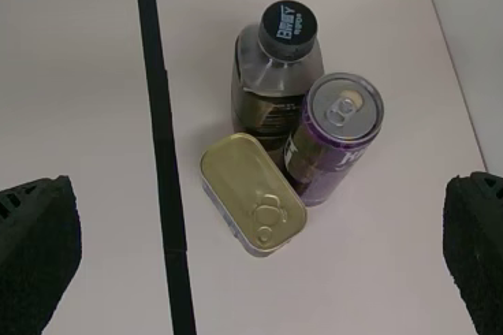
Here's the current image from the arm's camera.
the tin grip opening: 5.9 cm
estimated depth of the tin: 44.1 cm
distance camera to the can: 36.1 cm
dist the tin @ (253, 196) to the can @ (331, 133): 11.1 cm
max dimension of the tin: 10.1 cm
